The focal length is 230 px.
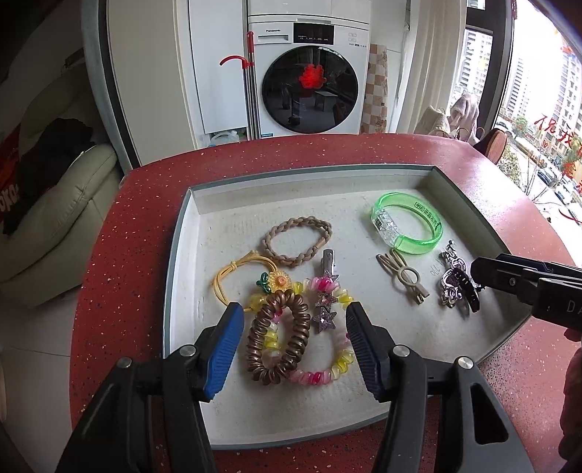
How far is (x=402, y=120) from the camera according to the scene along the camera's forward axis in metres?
1.04

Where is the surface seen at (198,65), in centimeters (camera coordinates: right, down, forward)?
(-42.7, -79.8, 76.5)

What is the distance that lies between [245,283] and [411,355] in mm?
128

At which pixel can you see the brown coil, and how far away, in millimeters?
(277, 339), 133 millimeters

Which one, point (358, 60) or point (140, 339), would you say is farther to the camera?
point (358, 60)

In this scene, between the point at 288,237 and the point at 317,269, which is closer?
the point at 317,269

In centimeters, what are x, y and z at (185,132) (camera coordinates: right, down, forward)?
(-40.0, -39.9, 73.5)

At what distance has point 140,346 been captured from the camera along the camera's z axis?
0.439ft

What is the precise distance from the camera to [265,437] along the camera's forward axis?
0.09 metres

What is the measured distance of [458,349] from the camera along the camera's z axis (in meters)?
0.12

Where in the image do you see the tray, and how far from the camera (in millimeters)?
[182, 262], 159 millimeters

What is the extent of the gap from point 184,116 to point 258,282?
803 mm

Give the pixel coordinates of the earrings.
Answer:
[452,282]

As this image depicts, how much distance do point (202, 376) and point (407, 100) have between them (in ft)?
4.45

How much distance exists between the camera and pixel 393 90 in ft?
3.62

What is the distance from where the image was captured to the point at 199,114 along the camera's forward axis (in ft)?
3.09

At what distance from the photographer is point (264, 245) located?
18.5 cm

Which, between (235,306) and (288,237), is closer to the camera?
(235,306)

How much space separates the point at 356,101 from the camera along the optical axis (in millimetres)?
1036

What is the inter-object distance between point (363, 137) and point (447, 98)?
2.857 feet
